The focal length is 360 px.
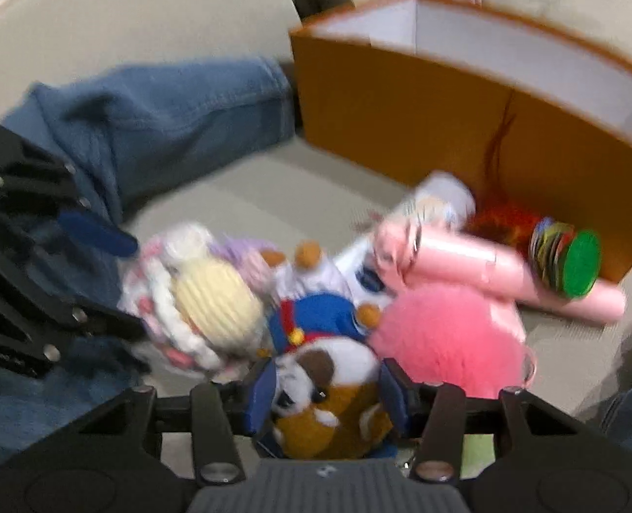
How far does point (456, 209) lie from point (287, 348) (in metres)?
0.146

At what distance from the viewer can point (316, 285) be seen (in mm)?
187

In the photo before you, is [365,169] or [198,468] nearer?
[198,468]

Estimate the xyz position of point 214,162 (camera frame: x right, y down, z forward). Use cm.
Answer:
(-9.4, -8.8, 32.2)

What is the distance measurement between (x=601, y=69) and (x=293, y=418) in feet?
1.322

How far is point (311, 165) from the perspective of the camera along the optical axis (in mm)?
322

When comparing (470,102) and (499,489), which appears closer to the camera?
(499,489)

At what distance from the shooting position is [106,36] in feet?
1.001

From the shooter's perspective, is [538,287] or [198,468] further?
[538,287]

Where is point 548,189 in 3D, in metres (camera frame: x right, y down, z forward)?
(0.141, -0.044, 0.188)

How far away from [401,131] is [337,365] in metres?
0.182

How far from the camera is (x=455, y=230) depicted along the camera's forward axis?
0.223m

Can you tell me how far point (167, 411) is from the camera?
0.083 meters

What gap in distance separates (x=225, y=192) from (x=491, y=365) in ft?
0.852

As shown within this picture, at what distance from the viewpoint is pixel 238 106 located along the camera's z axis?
0.297m

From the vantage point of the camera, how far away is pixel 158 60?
34.5 centimetres

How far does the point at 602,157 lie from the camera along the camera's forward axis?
14.6cm

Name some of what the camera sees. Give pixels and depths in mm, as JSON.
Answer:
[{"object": "pink pompom", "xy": [447, 336], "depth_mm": 149}, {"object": "brown-and-white plush dog", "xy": [329, 405], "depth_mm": 130}]
